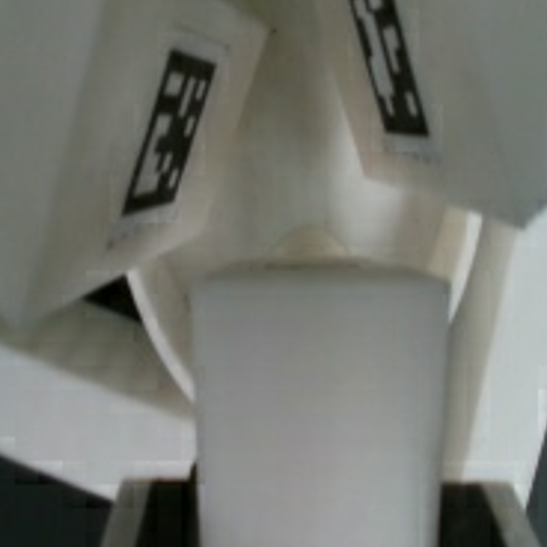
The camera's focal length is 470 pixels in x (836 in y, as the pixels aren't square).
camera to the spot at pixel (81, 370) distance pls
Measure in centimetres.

14 cm

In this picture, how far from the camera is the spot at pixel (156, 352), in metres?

0.16 m

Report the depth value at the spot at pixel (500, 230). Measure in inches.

5 in

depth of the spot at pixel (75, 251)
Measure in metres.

0.08 m

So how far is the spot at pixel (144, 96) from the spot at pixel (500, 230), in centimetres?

9 cm

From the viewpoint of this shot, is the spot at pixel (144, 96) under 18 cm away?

yes

